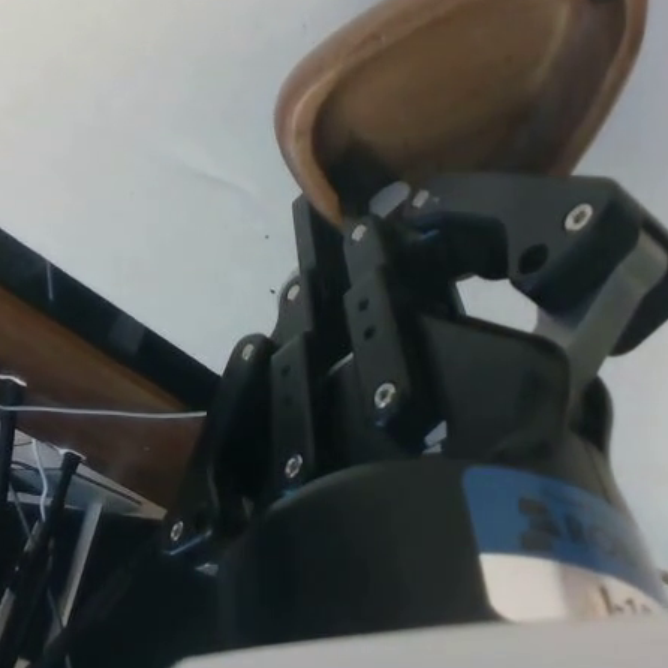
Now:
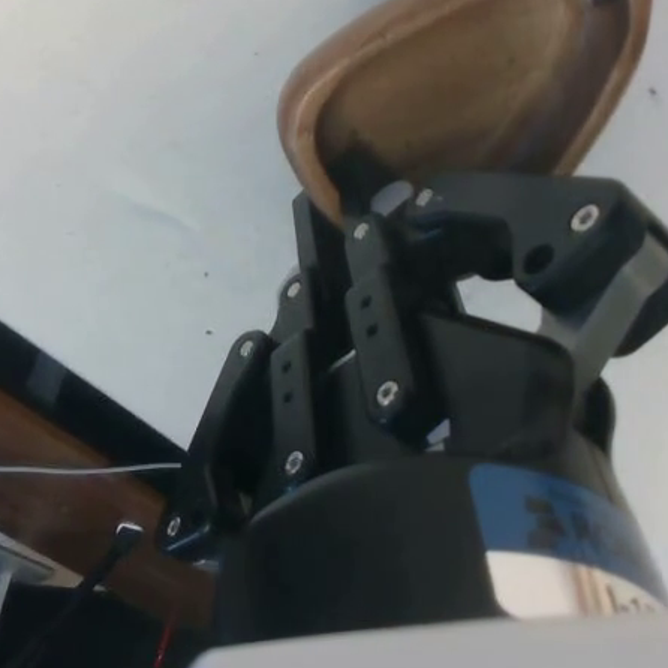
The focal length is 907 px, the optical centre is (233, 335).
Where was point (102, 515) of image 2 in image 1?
[182, 455]
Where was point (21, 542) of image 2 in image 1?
[109, 477]
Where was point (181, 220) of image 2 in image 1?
[238, 187]
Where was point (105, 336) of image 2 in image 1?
[172, 294]
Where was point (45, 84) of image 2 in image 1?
[99, 58]
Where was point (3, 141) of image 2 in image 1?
[63, 112]
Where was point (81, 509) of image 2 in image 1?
[162, 450]
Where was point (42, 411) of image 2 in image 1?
[121, 358]
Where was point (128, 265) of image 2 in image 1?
[189, 229]
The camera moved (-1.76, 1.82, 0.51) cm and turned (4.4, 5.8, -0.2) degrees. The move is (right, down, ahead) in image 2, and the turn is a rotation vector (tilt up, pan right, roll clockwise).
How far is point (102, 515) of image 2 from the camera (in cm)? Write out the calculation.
In image 1: (182, 455)
Lens distortion: small
With the camera's turn undone = (182, 455) rotated by (-4.4, -5.8, 0.2) degrees = (87, 528)
Shift in x = 87 - 102 = -15 px
Pixels from centre = 87 - 233 = -146 px
Depth = (focal length * move right - pixels from centre * move ahead) / shift = (907 * (-1.76) - (-146) * 0.51) / (-15) = (-1596.32 - (-74.46)) / (-15) = -1521.86 / (-15) = 101.5 cm
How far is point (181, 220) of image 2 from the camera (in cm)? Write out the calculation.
In image 1: (238, 187)
Lens distortion: small
With the camera's turn undone = (238, 187) rotated by (-4.4, -5.8, 0.2) degrees = (147, 257)
Shift in y = 257 - 220 = 37 px
Pixels from centre = 257 - 335 = -78 px
Depth = (focal length * move down - pixels from centre * move ahead) / shift = (907 * 1.82 - (-78) * 0.51) / 37 = (1650.74 - (-39.78)) / 37 = 1690.52 / 37 = 45.7 cm
